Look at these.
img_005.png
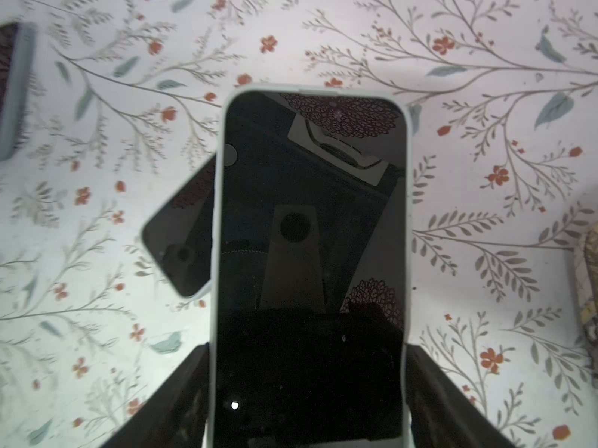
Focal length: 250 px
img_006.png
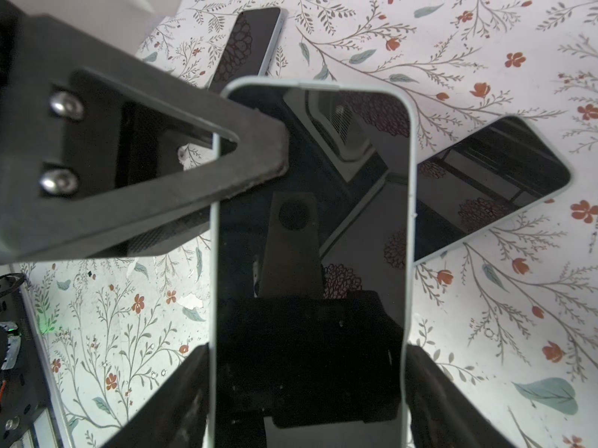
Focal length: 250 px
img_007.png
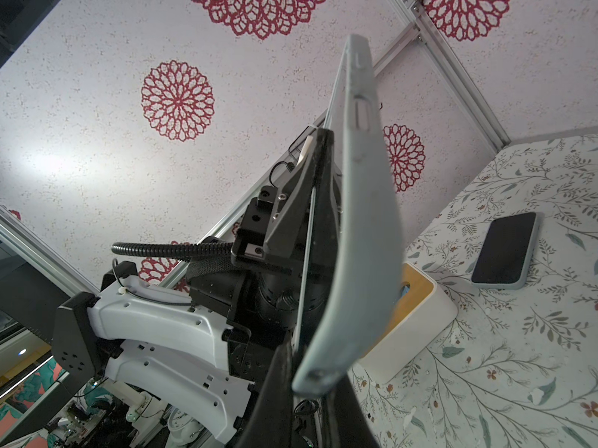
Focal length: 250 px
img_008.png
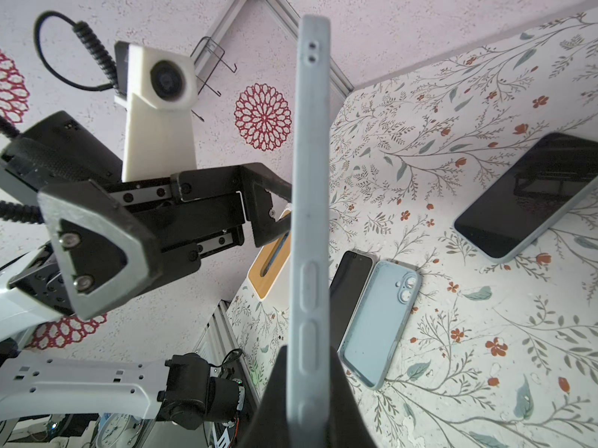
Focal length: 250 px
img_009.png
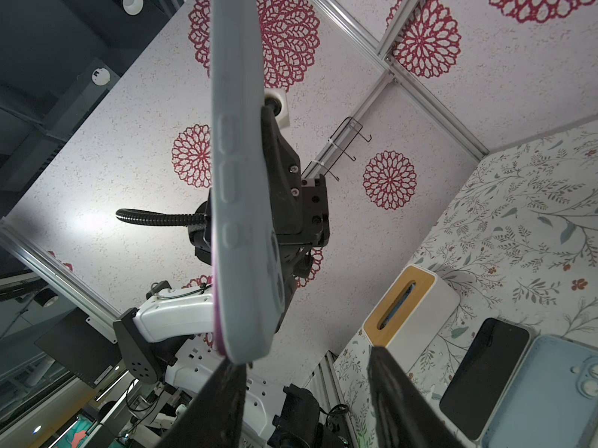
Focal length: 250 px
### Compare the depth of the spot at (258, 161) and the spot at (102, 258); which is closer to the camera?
the spot at (258, 161)

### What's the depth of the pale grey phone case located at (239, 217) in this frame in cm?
6.8 cm

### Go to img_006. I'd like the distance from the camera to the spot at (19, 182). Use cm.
6.4 cm

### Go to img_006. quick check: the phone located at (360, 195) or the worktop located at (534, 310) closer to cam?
the phone

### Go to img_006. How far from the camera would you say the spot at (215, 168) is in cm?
7.8 cm

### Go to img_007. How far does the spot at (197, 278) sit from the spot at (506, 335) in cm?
39.2 cm

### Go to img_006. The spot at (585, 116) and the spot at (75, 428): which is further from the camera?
the spot at (75, 428)

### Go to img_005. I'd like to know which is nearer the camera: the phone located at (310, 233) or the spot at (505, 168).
the phone located at (310, 233)

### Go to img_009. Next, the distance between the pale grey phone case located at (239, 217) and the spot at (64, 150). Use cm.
92.3 cm

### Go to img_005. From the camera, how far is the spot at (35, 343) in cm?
22.2 cm

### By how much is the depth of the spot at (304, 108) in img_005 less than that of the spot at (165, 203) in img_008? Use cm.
7.3 cm

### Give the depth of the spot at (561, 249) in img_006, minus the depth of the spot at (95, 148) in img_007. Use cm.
-43.3 cm

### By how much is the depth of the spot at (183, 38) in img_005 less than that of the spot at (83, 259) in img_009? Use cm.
47.3 cm

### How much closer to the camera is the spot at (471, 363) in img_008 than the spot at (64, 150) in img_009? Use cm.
46.3 cm

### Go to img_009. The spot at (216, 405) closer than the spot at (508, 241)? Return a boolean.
true

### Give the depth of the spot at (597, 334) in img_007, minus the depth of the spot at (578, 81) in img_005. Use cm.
8.4 cm

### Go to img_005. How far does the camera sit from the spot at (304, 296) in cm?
9.2 cm

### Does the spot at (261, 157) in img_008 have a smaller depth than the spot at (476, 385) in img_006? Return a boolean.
false

